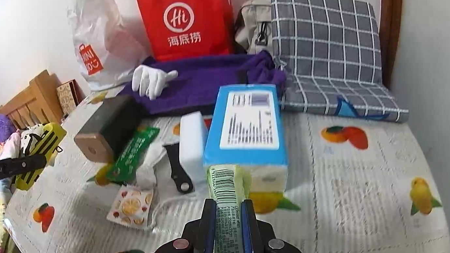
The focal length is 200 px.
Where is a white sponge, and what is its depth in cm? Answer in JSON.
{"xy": [191, 144], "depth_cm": 23.1}
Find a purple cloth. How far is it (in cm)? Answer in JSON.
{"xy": [211, 76], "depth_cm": 46.0}
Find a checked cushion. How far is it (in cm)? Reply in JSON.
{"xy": [325, 43], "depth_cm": 35.3}
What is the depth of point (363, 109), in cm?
28.8
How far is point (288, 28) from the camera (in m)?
0.348
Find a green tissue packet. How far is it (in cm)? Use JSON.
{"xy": [227, 209], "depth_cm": 11.7}
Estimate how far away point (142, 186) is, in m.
0.256
